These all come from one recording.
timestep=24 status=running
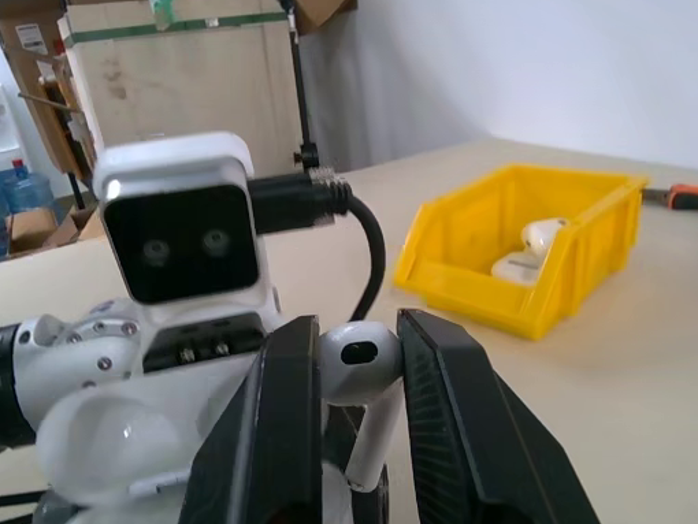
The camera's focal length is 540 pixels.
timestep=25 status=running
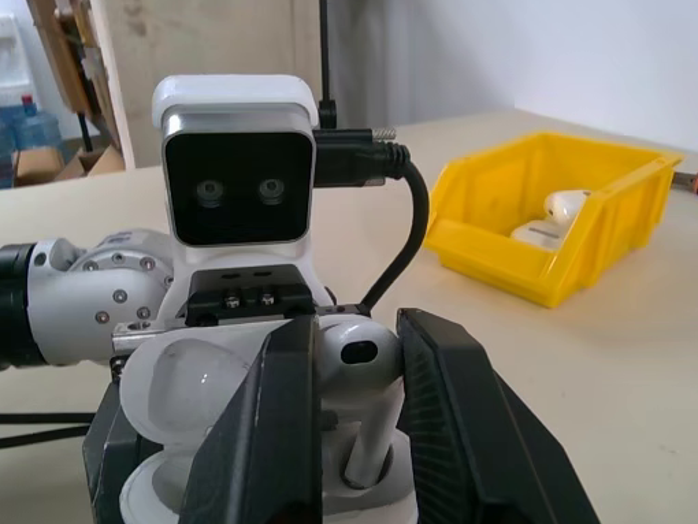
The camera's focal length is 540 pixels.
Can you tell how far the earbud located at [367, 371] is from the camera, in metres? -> 0.090 metres
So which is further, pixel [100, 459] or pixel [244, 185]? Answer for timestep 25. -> pixel [244, 185]
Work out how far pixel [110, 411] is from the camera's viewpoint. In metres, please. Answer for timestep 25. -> 0.129 metres
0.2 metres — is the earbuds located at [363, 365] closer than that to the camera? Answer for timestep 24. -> yep
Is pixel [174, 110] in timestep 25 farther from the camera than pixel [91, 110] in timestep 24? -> nope
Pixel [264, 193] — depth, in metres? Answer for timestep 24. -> 0.161 metres
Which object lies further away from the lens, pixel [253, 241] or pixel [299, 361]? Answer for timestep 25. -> pixel [253, 241]
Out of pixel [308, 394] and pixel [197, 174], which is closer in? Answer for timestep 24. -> pixel [308, 394]
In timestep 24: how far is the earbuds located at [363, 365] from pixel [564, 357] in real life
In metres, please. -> 0.291 metres
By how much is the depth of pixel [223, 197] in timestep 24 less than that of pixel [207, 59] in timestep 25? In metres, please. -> 0.746 metres
